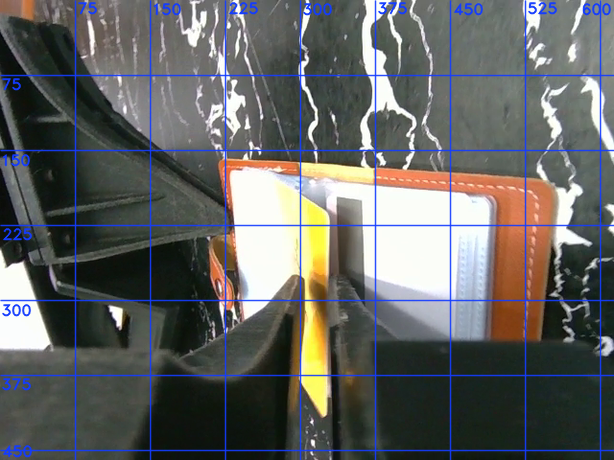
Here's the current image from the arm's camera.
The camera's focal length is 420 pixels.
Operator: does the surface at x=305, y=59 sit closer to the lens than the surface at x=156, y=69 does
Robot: Yes
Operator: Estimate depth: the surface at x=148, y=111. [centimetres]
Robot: 30
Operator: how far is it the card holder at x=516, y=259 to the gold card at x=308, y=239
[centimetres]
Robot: 7
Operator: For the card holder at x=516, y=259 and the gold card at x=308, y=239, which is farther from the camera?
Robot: gold card
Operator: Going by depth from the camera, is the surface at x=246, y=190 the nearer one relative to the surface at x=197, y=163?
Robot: Yes
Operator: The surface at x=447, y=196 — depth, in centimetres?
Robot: 11
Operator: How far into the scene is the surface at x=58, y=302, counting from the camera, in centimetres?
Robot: 35
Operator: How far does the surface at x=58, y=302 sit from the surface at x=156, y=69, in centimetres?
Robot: 21
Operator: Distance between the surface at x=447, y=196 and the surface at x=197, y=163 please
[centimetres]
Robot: 18
